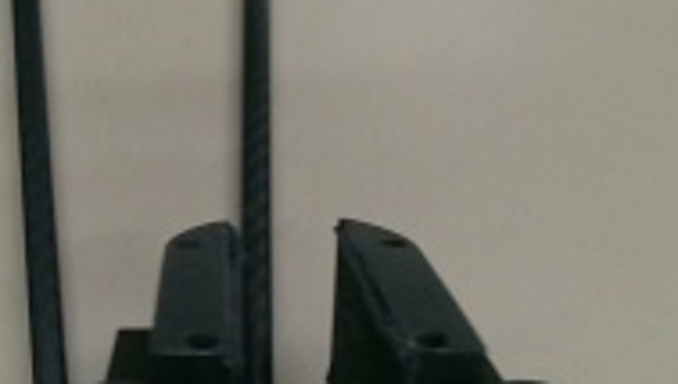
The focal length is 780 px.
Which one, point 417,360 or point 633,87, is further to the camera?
point 633,87

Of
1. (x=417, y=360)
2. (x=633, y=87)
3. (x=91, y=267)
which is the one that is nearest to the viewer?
(x=417, y=360)

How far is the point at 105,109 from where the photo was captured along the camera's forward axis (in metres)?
0.143

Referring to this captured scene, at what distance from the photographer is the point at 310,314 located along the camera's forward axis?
12.4 centimetres

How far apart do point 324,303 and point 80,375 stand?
40mm

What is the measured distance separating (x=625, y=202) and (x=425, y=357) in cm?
10.3

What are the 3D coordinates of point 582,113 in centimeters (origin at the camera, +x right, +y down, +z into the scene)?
(4.9, -1.6, 17.3)

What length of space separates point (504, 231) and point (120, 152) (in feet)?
0.234

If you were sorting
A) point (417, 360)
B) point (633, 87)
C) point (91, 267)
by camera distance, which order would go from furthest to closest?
point (633, 87) > point (91, 267) > point (417, 360)

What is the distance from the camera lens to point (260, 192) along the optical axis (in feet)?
0.456

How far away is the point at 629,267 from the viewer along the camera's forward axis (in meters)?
0.151

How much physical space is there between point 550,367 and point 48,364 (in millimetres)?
81

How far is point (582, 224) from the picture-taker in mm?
155

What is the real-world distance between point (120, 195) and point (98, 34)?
0.040 metres

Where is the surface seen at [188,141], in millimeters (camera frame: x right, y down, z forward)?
(-28, -9, 143)

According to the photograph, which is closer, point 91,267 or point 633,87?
point 91,267

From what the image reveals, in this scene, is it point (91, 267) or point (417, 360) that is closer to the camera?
point (417, 360)

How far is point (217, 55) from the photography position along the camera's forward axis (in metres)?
0.158

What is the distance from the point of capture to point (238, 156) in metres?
0.144

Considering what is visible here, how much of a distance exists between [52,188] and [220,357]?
0.074 metres

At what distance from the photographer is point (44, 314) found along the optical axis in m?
0.115

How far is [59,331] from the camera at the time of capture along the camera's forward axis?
0.114 meters

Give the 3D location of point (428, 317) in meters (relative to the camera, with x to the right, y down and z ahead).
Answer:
(0.008, 0.012, 0.077)
